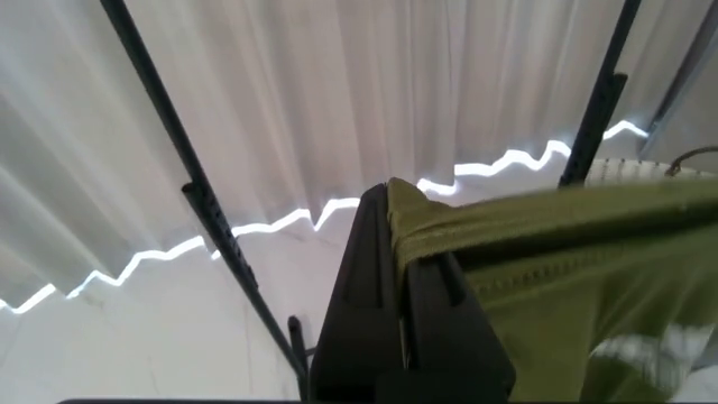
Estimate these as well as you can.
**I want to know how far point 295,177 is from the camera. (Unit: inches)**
53.9in or so.

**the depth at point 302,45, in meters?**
1.090m.

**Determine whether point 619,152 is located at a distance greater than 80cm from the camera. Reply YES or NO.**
YES.

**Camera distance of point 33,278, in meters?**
1.296m.

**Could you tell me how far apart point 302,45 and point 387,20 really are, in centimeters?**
Somewhere around 27.2cm.

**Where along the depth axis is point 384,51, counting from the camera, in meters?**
Roughly 1.164m from the viewpoint.

